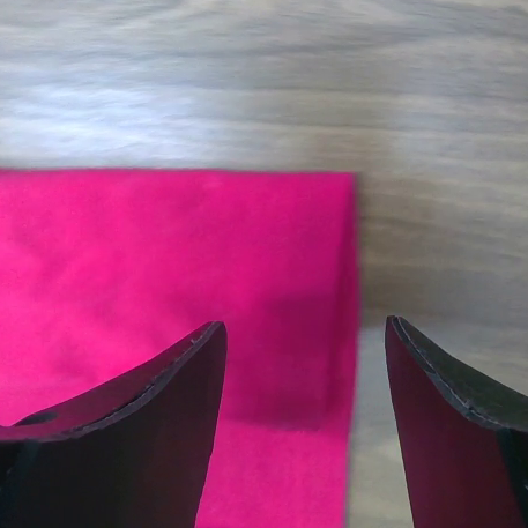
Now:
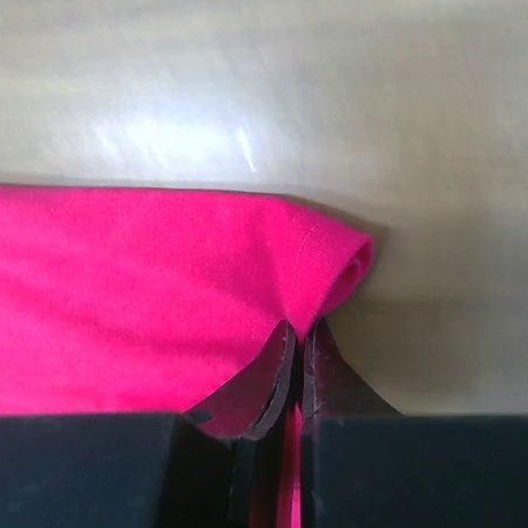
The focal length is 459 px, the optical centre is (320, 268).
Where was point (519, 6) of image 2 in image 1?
[521, 151]
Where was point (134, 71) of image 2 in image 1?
[216, 156]
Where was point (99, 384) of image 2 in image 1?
hidden
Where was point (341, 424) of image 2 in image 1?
on the gripper
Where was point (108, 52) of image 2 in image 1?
[195, 139]
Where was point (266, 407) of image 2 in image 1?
on the gripper
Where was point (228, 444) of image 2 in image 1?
on the gripper
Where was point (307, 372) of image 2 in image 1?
on the gripper
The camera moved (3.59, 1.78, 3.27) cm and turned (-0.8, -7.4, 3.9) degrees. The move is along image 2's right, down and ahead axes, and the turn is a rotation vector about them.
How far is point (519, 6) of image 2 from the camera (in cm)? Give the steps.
Match in image 1: (521, 151)
Lens distortion: small
Without the rotation = (521, 151) rotated by (0.8, 7.4, -3.9) degrees = (588, 119)
Disparity in y = 119 - 6 = 113 px
Pixels from centre = 119 - 268 = -149 px
Depth = (focal length * move down - pixels from centre * move ahead) / disparity = (459 * 1.78 - (-149) * 3.27) / 113 = (817.02 - (-487.23)) / 113 = 1304.25 / 113 = 11.5 cm
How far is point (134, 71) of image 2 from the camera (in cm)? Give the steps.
Match in image 1: (216, 156)
Lens distortion: small
Without the rotation = (216, 156) rotated by (0.8, 7.4, -3.9) degrees = (269, 157)
Disparity in x = 269 - 134 = 135 px
Pixels from centre = 269 - 320 = -51 px
Depth = (focal length * move right - pixels from centre * move ahead) / disparity = (459 * 3.59 - (-51) * 3.27) / 135 = (1647.81 - (-166.77)) / 135 = 1814.58 / 135 = 13.4 cm
